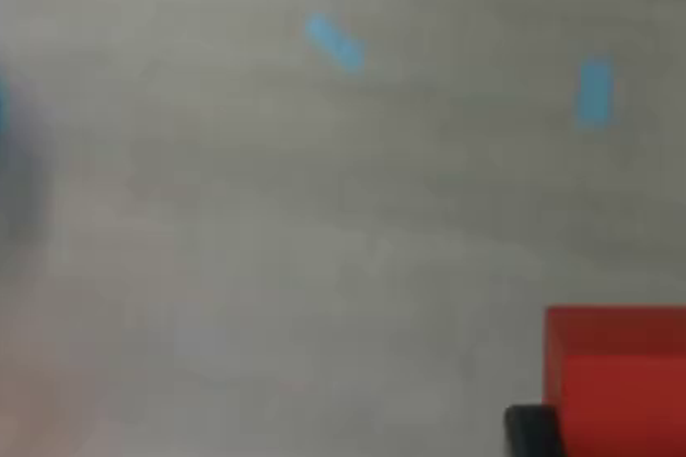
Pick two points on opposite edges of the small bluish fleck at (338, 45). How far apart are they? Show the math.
Actual size: about 2.3 cm
Edge pixels: (308, 22), (362, 63)
Apparent size = sqrt((362 - 308)^2 + (63 - 22)^2) = 68 px
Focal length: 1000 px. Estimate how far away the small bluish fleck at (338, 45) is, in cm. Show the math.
Distance from the camera = focal length * actual size / apparent size = 1000 * 2.3 / 68 = 33.8 cm
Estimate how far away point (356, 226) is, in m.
0.370
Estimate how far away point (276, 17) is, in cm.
34.8
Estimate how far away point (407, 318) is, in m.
0.380
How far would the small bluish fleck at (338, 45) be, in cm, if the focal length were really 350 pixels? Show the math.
Distance from the camera = focal length * actual size / apparent size = 350 * 2.3 / 68 = 11.8 cm
